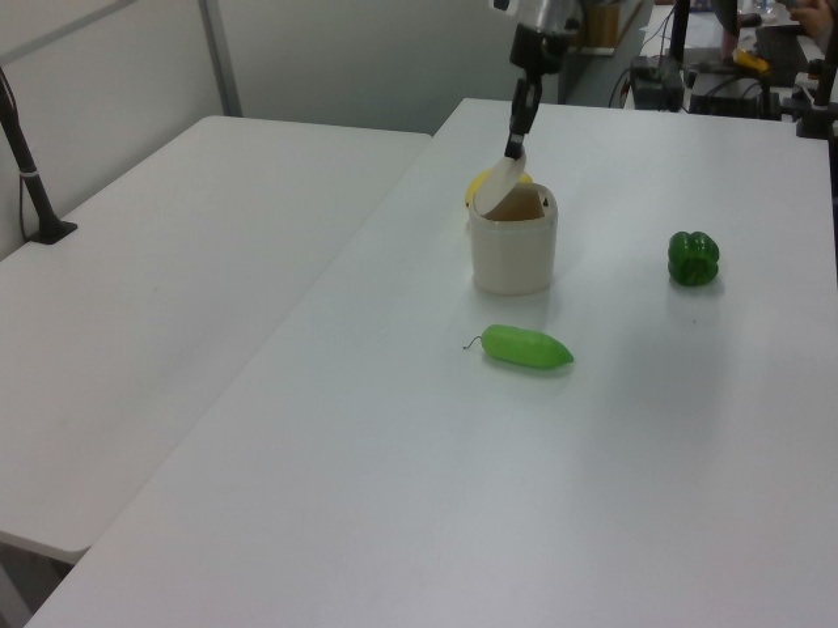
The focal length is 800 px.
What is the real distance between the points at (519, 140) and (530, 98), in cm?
7.9
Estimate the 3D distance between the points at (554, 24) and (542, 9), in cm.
2.4
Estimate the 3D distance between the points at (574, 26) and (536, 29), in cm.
5.0
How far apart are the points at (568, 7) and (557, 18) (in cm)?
2.0
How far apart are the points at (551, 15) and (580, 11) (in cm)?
4.4
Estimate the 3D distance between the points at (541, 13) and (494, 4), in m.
0.094
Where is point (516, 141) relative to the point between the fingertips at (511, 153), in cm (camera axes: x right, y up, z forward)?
0.5, 1.2, -2.3
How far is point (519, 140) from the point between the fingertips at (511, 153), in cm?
2.9
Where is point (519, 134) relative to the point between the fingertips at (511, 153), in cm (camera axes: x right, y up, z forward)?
0.8, 2.2, -3.0
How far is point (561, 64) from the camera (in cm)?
108.4
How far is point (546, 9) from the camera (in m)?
1.030
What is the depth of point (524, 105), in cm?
107.3
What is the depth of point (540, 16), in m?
1.036
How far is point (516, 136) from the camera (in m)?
1.147
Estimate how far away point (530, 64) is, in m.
1.070
